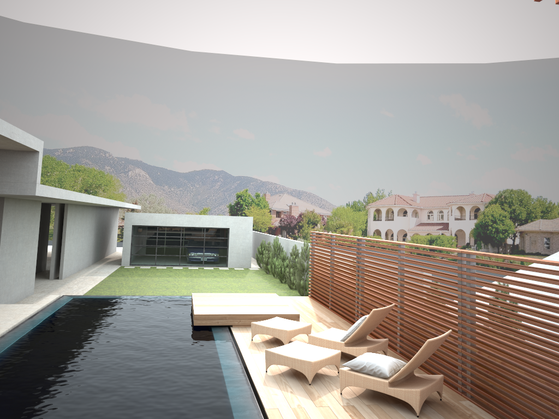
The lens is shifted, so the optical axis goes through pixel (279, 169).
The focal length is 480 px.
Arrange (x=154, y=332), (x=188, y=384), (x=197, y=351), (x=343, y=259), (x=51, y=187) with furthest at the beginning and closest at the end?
(x=51, y=187) > (x=343, y=259) > (x=154, y=332) > (x=197, y=351) > (x=188, y=384)

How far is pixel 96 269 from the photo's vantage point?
23.1m

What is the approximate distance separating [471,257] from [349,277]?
4.37 m

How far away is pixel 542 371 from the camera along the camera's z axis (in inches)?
180

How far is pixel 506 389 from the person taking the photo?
5033mm

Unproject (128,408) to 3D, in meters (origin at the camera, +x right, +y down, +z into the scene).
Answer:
(-1.60, 2.54, 5.11)

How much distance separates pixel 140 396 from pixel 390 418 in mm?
2770

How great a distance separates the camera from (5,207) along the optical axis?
492 inches

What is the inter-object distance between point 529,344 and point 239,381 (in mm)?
3385

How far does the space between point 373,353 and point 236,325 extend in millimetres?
3764

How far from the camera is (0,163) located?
992 cm

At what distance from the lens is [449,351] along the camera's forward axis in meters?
6.13

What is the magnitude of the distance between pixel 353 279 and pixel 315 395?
431 centimetres

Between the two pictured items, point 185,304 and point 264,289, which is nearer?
point 185,304

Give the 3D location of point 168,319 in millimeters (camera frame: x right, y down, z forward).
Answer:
(-2182, 2971, 9523)

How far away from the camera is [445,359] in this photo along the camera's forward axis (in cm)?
637

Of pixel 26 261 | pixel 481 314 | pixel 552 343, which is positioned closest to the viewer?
pixel 552 343

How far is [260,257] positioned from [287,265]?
4.93m

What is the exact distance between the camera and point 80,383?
19.1ft

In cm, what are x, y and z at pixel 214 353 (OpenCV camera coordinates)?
(-98, 279, 729)

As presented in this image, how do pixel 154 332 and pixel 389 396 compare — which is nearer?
pixel 389 396

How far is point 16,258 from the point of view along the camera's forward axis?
44.3 feet
